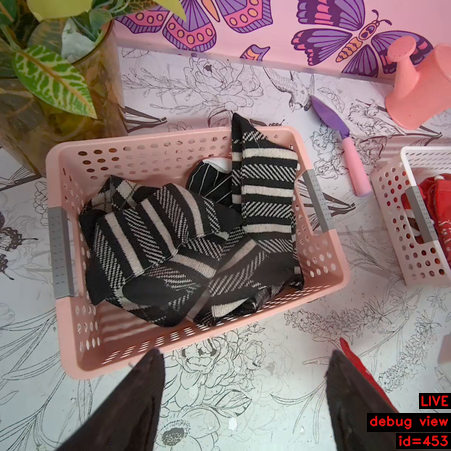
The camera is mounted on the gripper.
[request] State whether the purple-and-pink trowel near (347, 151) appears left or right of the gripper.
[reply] Right.
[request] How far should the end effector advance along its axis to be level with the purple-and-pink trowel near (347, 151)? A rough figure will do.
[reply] 39 centimeters.
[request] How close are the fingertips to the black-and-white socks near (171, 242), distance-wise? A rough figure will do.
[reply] 20 centimeters.
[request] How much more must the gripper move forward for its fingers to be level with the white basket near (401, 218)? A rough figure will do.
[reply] 31 centimeters.
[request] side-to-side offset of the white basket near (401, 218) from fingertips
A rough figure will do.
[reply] Right by 25 centimeters.
